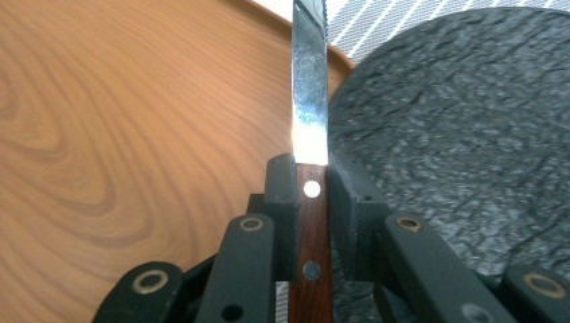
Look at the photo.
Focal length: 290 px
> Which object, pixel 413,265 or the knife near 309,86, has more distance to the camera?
knife near 309,86
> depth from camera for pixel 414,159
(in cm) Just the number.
14.3
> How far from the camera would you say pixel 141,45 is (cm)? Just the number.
18.7
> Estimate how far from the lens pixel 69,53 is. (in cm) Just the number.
18.9
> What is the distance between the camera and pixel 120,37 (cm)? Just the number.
19.0
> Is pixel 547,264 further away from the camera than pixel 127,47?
No
